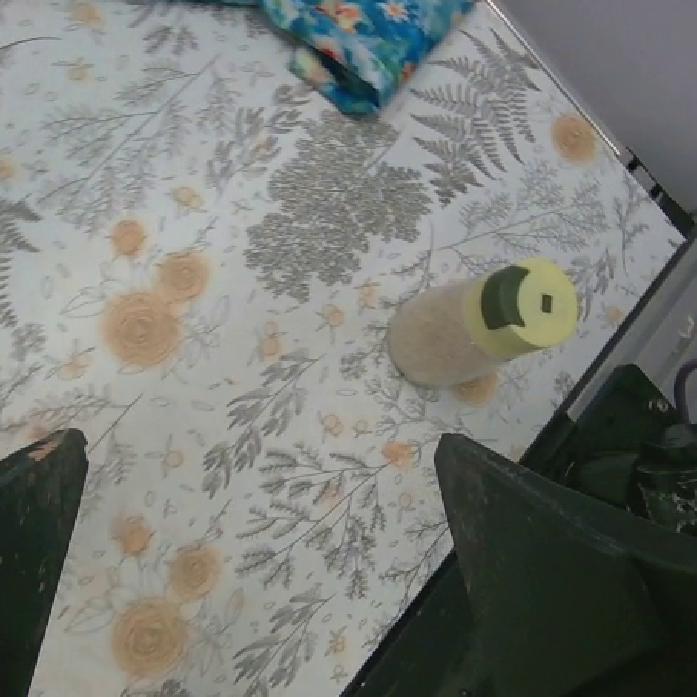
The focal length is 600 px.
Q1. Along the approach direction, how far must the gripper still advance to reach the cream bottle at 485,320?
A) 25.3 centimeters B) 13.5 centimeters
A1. B) 13.5 centimeters

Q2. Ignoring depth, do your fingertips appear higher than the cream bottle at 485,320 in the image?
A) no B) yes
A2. A) no

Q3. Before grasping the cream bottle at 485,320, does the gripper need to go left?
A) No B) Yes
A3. A) No

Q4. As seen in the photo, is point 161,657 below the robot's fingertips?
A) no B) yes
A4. B) yes

